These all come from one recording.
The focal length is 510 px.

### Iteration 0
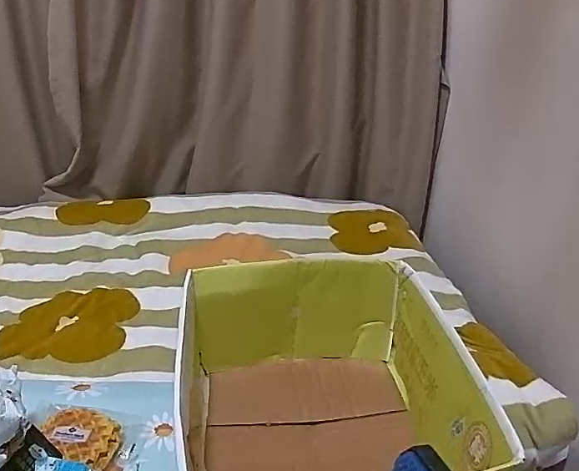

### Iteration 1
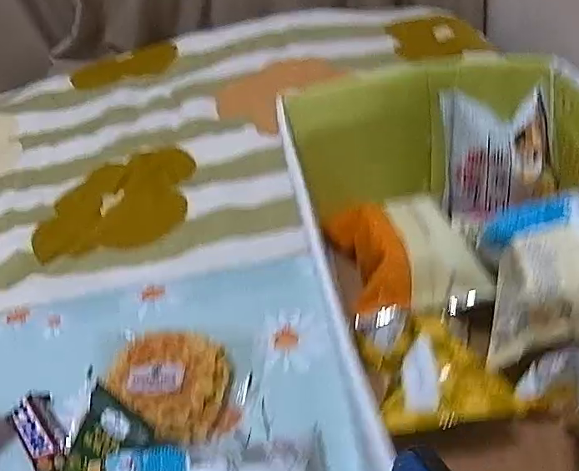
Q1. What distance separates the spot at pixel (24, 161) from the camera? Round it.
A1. 0.9 meters

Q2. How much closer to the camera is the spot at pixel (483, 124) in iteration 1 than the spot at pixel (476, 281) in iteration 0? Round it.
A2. 1.0 meters

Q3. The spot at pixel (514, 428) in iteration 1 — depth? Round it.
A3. 0.3 meters

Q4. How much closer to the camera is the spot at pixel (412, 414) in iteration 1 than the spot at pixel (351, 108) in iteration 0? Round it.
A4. 1.3 meters

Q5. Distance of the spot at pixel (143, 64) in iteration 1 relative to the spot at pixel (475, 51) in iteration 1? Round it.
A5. 0.8 meters

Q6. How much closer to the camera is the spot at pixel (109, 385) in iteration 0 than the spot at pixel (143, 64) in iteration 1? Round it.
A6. 0.6 meters

